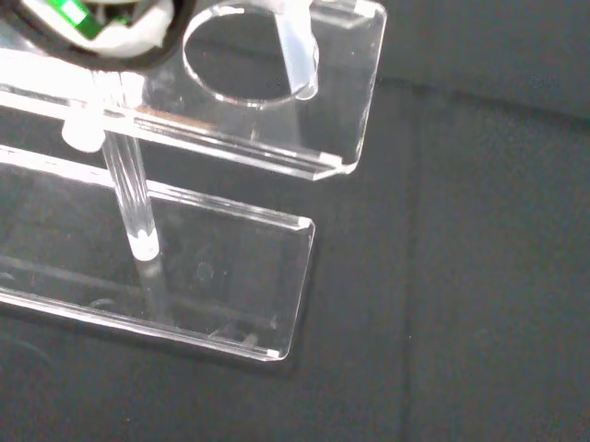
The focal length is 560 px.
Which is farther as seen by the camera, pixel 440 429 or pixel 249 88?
pixel 249 88

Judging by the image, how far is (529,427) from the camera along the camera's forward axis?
1.091 ft

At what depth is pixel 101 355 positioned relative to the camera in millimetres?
318

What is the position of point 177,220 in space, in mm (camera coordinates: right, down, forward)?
(-77, -1, 363)

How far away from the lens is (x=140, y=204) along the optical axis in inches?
11.45

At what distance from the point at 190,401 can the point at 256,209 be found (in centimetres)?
12.9

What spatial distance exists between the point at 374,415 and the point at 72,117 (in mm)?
234

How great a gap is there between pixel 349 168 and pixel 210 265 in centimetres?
19.3

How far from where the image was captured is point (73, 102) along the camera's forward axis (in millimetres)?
177

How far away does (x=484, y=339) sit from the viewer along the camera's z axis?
35.5cm

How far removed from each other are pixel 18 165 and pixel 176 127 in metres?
0.238

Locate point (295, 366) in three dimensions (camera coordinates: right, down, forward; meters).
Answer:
(-0.001, 0.085, 0.330)

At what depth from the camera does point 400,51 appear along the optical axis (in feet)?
1.532

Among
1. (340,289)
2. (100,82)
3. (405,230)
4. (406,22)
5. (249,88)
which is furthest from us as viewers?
(406,22)

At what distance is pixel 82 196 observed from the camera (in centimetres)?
36.2

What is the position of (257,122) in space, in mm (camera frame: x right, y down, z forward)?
(-13, -32, 178)

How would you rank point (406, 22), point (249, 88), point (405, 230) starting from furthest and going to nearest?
1. point (406, 22)
2. point (249, 88)
3. point (405, 230)

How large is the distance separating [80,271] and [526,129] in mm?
342

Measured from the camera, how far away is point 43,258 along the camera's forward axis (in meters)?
0.339

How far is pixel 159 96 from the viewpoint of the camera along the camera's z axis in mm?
179

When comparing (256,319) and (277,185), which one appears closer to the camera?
(256,319)

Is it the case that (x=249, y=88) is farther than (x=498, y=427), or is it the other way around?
(x=249, y=88)

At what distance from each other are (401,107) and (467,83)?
0.215ft
